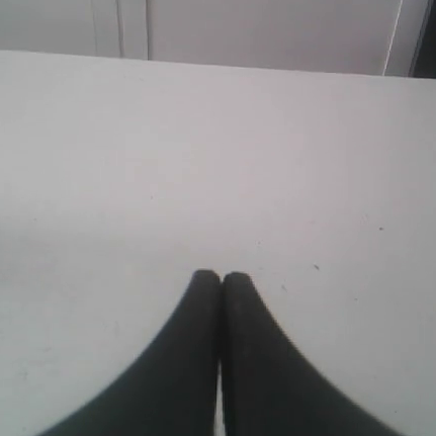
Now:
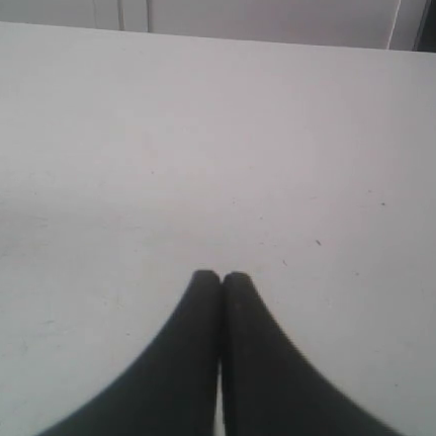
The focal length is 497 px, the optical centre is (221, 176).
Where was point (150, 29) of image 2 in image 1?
[150, 57]
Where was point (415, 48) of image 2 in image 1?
[410, 73]
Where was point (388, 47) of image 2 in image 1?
[384, 73]
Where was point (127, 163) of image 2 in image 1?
[127, 188]
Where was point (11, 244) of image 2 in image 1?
[11, 270]
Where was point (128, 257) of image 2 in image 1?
[127, 282]
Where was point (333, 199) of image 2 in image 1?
[331, 224]
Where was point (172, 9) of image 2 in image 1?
[172, 36]
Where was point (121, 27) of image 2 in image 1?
[121, 55]
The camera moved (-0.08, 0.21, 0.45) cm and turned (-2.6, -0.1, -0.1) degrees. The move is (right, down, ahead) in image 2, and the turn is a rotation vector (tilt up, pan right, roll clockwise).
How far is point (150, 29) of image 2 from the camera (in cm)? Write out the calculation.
Match in image 1: (150, 57)
Lens distortion: small
With the camera's turn undone = (150, 57) rotated by (2.6, 0.1, 0.1) degrees = (150, 33)
Parallax in y = 33 - 29 = 4 px, too small to triangulate
Depth by eye ≈ 88.6 cm
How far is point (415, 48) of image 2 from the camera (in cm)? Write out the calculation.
Match in image 1: (410, 73)
Lens distortion: small
With the camera's turn undone = (410, 73) rotated by (2.6, 0.1, 0.1) degrees = (413, 49)
Parallax in x = 413 - 415 = -2 px, too small to triangulate
Depth by eye ≈ 87.8 cm
